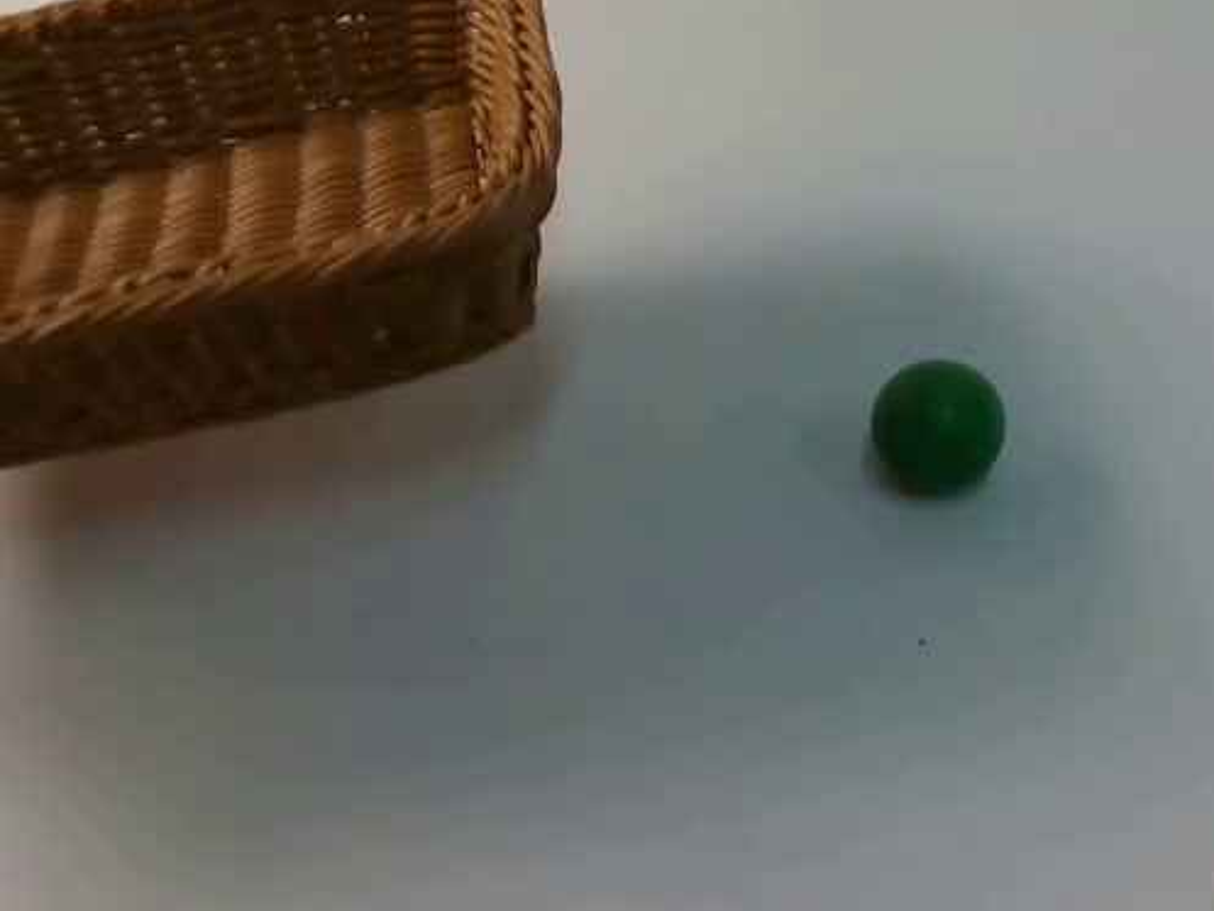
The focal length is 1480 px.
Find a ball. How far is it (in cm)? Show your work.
Pixel: (936, 428)
Opposite edges: (870, 427), (1005, 427)
Size in the image = 1005 - 870 = 135 px
True size: about 4.4 cm
Distance = focal length * true size / size in the image = 1480 * 4.4 / 135 = 48.2 cm
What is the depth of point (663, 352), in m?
0.556
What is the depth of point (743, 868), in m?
0.419
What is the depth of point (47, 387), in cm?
41.8
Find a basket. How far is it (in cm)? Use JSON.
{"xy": [279, 159], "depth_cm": 56.1}
